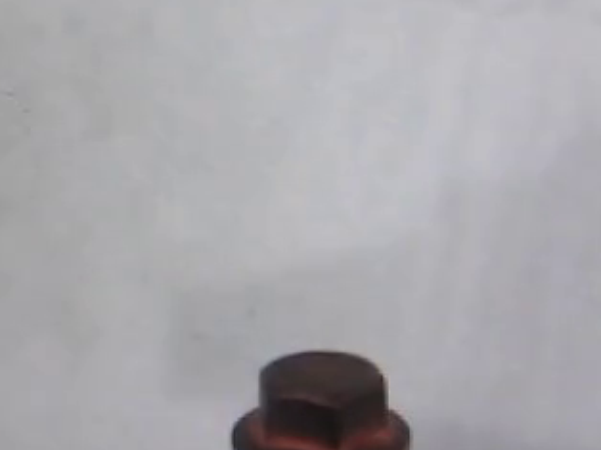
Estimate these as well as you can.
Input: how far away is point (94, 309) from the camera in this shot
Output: 7 inches
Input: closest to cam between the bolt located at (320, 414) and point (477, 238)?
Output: the bolt located at (320, 414)
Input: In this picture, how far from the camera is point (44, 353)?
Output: 7 inches
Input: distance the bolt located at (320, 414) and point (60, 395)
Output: 4 inches
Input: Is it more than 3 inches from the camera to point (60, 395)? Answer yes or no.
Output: yes
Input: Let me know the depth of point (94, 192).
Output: 7 inches
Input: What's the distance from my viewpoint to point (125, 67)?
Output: 7 inches
